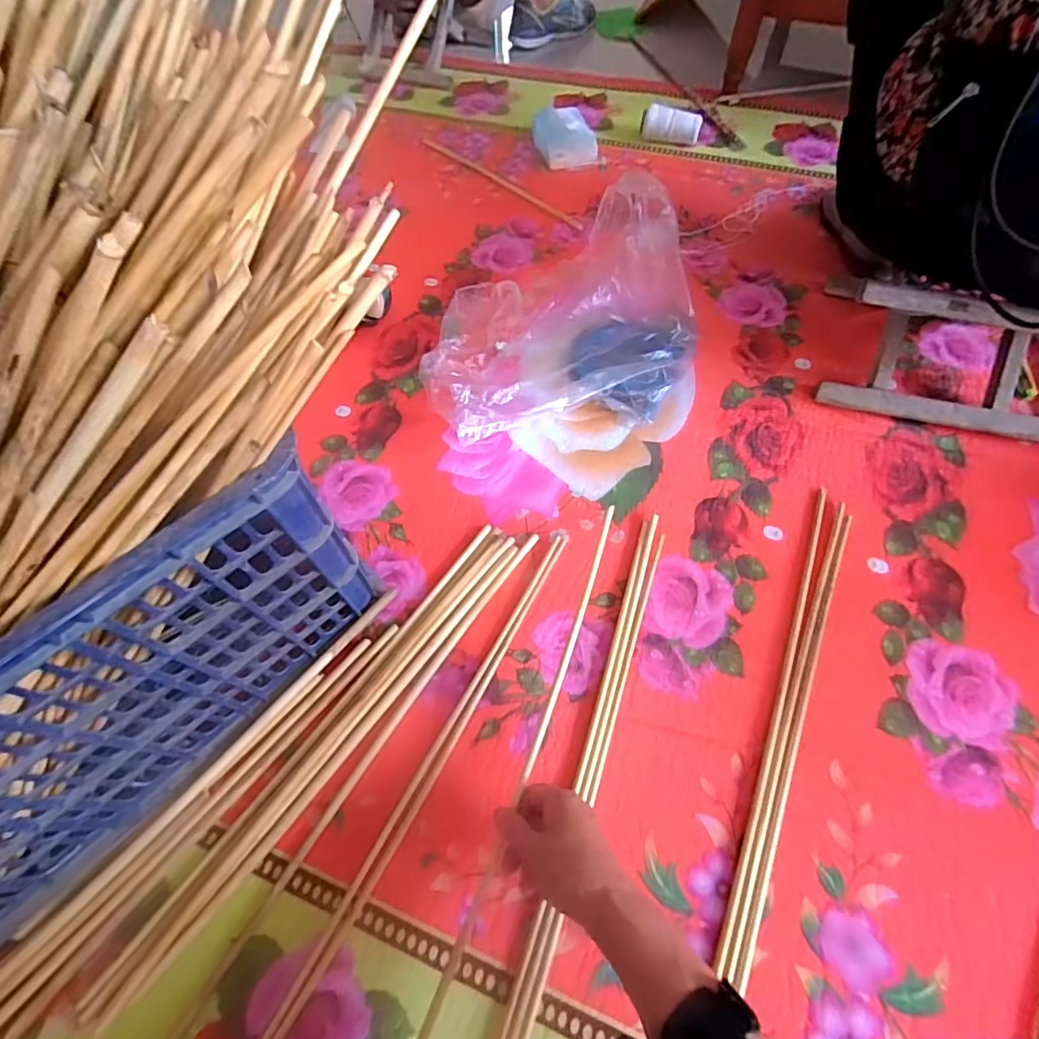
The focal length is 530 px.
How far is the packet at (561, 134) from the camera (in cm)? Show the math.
Opposite edges: (532, 138), (596, 138)
Real size ≈ 12.6 cm
Size in the image = 596 - 532 = 64 px
Depth = focal length * real size / size in the image = 530 * 12.6 / 64 = 104.3 cm
